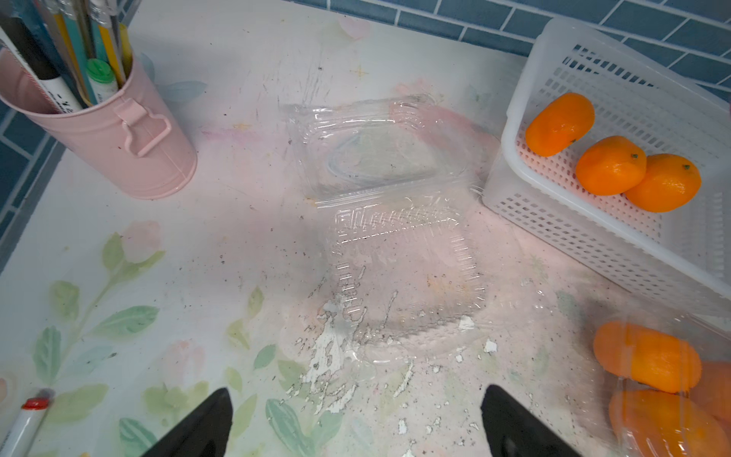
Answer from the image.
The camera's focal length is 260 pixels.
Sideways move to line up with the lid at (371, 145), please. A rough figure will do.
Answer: Estimate: 2 centimetres to the right.
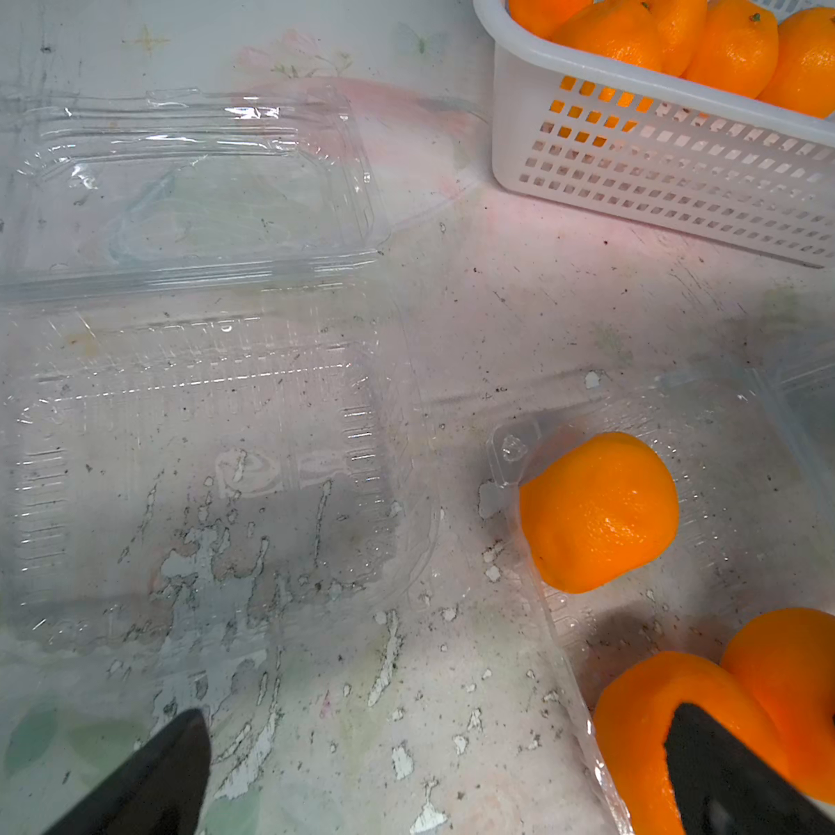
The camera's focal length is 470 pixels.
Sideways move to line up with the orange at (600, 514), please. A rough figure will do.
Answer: Estimate: 7 centimetres to the right.
